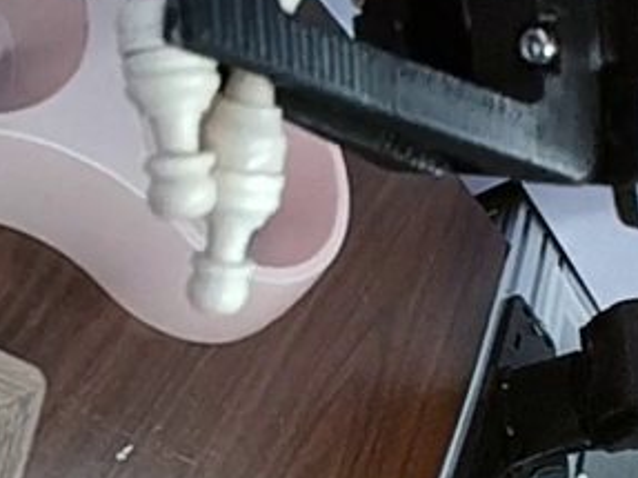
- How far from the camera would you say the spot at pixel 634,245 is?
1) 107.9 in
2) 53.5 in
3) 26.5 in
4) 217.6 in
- 3
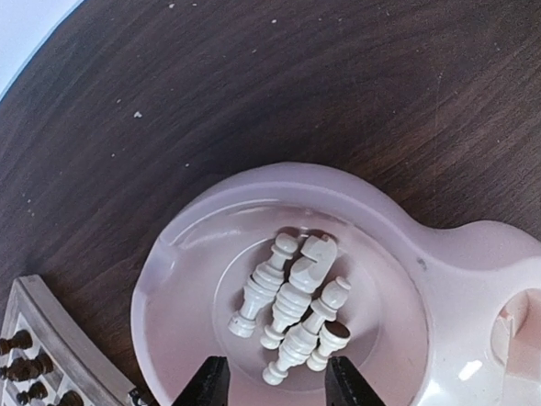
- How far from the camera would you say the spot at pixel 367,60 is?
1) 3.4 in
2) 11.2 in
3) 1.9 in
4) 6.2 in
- 4
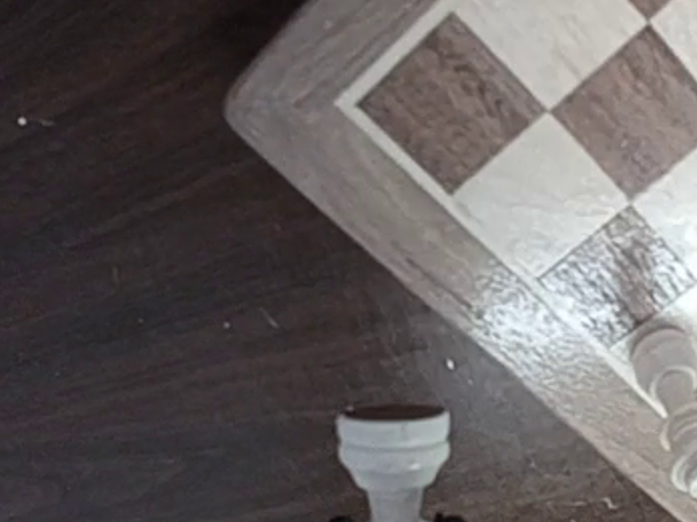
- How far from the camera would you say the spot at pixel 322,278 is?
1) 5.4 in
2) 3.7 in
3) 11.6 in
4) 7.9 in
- 4
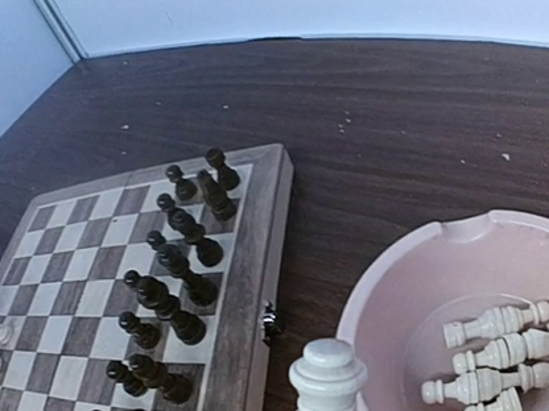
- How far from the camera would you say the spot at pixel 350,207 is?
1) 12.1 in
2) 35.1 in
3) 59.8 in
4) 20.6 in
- 1
